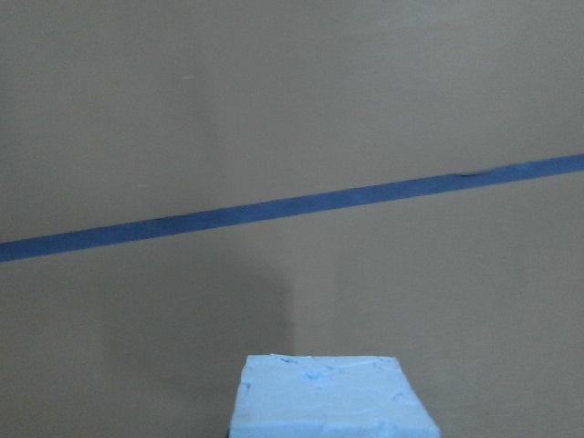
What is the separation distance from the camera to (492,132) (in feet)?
0.70

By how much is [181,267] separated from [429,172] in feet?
0.43

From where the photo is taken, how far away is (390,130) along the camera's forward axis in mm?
211

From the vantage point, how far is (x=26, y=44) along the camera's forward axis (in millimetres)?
203

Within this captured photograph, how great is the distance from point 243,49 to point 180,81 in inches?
1.35

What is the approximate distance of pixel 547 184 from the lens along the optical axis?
0.705 feet

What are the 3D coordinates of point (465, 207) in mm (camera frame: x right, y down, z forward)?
(87, -7, 213)

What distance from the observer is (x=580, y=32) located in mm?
215

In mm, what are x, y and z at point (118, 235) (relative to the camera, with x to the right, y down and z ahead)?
(-83, 7, 203)

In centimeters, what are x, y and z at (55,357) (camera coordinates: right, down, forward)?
(-11.2, 6.4, 20.0)

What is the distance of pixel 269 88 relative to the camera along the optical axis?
207 millimetres

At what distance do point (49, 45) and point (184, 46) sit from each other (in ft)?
0.21

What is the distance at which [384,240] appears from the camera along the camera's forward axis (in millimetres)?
210

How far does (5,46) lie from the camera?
20.3cm

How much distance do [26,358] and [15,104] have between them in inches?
4.78

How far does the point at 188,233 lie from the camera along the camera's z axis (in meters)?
0.20

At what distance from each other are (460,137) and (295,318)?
12.3 cm
